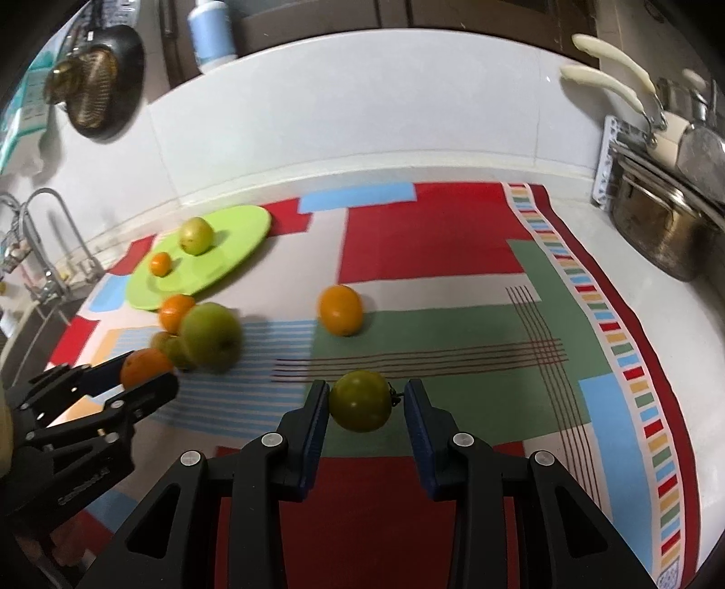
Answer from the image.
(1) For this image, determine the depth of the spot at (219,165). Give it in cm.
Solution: about 34.3 centimetres
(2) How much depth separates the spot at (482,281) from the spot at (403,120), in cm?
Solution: about 8.0 centimetres
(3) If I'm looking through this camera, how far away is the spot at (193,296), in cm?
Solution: about 25.9 centimetres
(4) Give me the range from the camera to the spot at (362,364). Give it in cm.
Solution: about 18.3 centimetres
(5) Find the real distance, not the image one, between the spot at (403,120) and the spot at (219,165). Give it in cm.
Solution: about 27.8 centimetres
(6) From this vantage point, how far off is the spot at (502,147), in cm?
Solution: about 32.0 centimetres
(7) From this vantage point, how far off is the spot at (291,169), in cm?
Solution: about 35.6 centimetres
